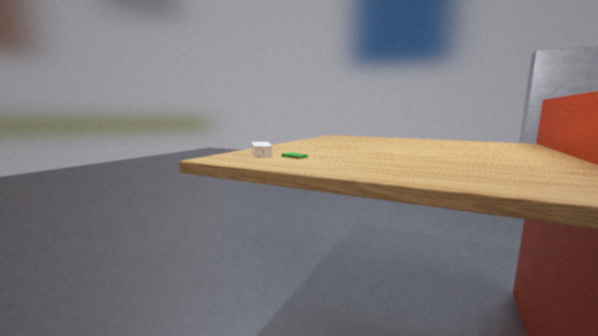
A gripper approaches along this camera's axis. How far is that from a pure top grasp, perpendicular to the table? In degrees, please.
79 degrees
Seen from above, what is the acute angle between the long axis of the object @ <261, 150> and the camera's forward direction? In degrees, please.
13 degrees
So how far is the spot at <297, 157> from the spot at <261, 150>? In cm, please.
10.0 cm
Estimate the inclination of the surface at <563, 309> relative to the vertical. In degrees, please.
0 degrees
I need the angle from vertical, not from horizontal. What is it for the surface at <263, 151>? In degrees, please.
0 degrees
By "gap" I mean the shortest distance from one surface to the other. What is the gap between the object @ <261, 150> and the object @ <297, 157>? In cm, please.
2.5 cm
